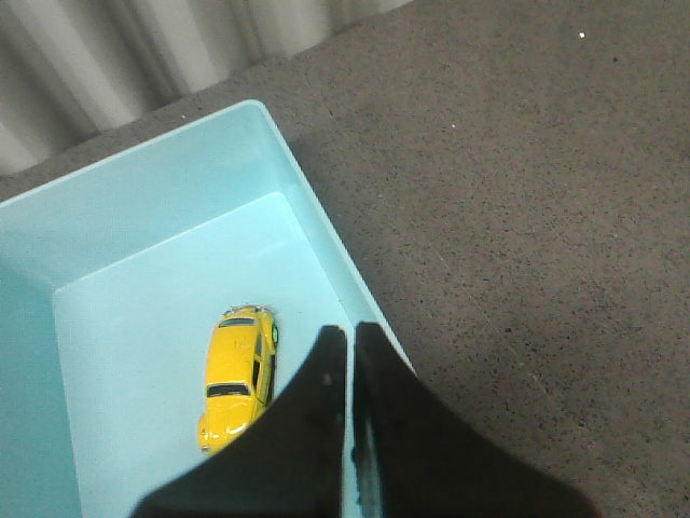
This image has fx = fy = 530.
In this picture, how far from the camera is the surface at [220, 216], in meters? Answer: 0.473 meters
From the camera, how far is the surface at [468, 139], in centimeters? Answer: 50.2 centimeters
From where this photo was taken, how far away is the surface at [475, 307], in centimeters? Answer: 40.6 centimeters
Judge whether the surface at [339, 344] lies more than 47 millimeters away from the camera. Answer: Yes
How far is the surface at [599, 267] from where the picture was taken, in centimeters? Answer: 41.4 centimeters
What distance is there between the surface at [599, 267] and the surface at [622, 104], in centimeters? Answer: 18.4 centimeters
